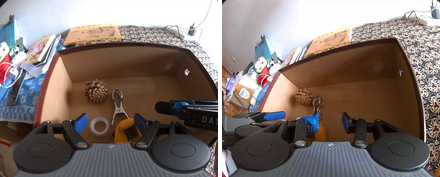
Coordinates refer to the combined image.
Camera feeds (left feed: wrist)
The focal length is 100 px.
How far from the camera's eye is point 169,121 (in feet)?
0.668

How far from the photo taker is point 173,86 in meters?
0.259

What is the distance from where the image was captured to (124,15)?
0.441 metres

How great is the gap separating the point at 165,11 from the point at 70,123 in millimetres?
689

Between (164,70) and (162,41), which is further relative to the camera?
(162,41)

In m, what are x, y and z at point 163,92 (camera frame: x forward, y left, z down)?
(0.248, -0.136, 0.006)

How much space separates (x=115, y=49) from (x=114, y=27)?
0.342 m

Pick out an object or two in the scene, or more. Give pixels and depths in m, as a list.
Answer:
- metal clip (118,105): 0.225 m
- box (65,76): 0.215 m
- flat book (92,35): 0.401 m
- pine cone (96,92): 0.198 m
- patterned cloth (156,34): 0.452 m
- tape roll (99,127): 0.196 m

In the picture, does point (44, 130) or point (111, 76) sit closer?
point (44, 130)

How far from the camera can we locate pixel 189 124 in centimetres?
8.3

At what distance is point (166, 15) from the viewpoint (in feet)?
1.386

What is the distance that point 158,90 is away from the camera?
9.91 inches

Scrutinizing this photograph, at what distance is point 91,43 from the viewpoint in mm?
379

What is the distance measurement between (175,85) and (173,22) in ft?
1.683

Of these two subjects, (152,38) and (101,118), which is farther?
(152,38)

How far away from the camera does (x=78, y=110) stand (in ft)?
0.720

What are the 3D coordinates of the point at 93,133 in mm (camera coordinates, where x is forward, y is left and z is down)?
(186, 39, 85)

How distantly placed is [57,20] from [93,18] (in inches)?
8.20
